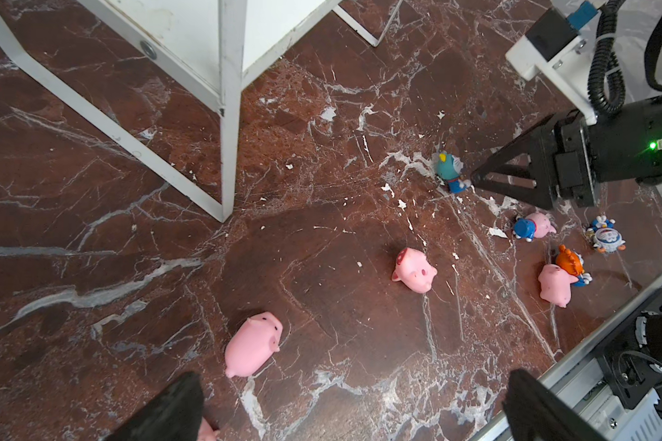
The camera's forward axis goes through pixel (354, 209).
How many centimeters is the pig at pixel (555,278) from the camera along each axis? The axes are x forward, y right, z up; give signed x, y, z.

(36.4, 23.5, -7.4)

